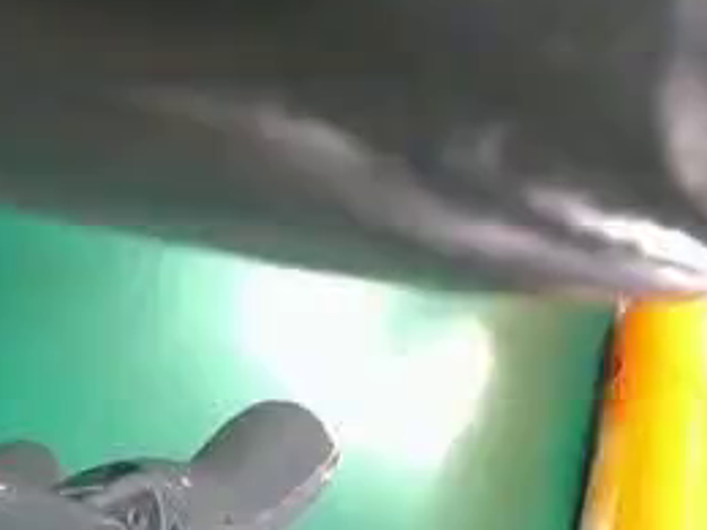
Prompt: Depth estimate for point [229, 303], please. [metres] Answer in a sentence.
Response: The estimated depth of point [229, 303] from the camera is 0.32 metres.

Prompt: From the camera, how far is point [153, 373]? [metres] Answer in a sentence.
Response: The distance between the lens and point [153, 373] is 0.29 metres.

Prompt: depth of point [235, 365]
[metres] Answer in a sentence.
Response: Along the camera's viewing axis, point [235, 365] is 0.32 metres out.

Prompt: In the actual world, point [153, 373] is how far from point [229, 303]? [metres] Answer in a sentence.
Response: Point [153, 373] and point [229, 303] are 0.04 metres apart.

